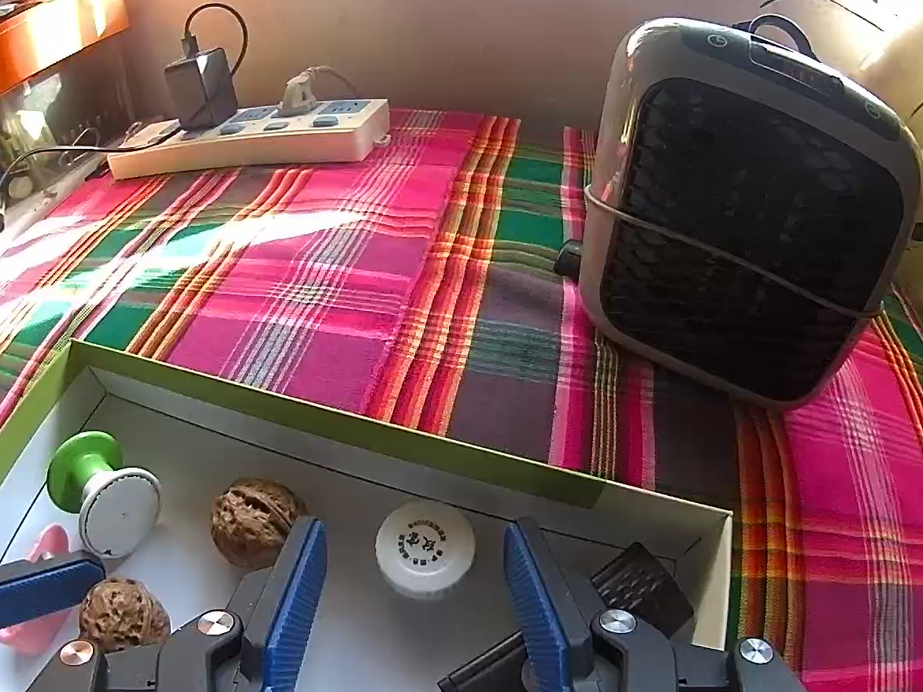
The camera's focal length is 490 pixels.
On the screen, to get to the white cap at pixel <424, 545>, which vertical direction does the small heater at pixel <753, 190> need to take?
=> down
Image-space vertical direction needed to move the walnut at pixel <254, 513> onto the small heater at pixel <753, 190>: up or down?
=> up
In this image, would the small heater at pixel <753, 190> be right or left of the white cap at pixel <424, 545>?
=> right
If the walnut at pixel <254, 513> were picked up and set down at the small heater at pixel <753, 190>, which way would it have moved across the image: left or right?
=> right
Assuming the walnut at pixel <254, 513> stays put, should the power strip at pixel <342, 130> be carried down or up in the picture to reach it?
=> down
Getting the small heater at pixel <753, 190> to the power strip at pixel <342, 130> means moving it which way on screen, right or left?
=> left
